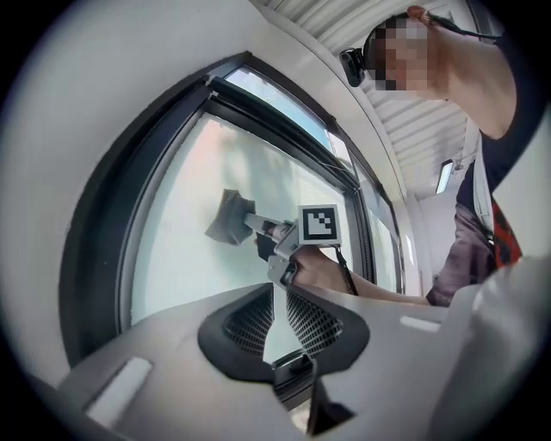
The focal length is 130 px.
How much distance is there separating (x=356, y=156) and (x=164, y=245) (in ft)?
6.37

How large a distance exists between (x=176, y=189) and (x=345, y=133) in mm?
1645

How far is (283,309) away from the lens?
1.000ft

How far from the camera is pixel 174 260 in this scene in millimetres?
199

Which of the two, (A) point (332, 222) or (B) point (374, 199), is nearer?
(A) point (332, 222)

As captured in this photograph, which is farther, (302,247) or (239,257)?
(239,257)

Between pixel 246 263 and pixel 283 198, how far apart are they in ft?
0.78

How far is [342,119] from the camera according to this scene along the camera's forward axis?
1050 millimetres

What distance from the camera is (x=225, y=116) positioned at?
0.35m

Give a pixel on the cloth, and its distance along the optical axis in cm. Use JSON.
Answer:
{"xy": [228, 220], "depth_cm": 25.4}

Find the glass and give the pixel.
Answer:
(182, 267)

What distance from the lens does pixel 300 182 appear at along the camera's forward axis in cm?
50.1

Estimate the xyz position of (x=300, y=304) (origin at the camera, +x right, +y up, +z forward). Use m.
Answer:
(0.017, -0.063, 0.085)

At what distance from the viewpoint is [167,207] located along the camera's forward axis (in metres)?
0.21

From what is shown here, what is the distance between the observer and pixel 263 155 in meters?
0.42

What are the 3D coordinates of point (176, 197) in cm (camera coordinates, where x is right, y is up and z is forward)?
(-21.0, 4.5, 23.1)

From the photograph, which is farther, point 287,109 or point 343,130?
point 343,130

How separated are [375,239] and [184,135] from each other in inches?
58.77

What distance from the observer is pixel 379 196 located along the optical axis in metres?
1.83
